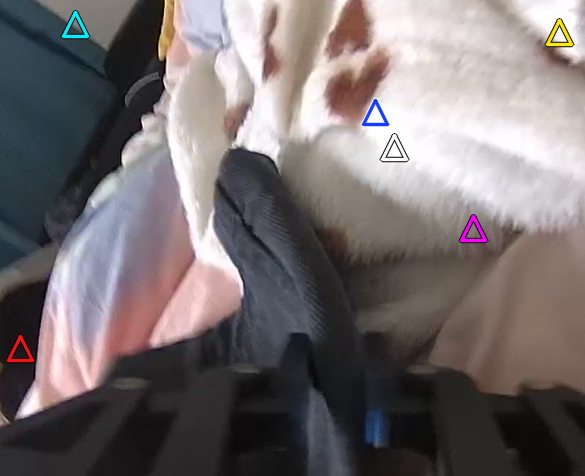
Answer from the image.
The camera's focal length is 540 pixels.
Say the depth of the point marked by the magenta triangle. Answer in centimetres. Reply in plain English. Depth: 14.0 cm.
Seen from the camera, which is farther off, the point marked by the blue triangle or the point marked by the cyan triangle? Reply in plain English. The point marked by the cyan triangle sits farther back.
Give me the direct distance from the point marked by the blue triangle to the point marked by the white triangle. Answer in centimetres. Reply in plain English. They're about 1.1 cm apart.
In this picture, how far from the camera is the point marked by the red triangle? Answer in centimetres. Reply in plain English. Its depth is about 102.9 cm.
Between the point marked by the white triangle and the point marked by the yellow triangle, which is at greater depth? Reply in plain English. The point marked by the white triangle is more distant.
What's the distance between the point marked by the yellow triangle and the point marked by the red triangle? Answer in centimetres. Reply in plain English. Around 115.6 cm.
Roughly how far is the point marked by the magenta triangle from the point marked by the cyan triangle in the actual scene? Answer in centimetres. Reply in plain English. It comes to 186.2 cm.
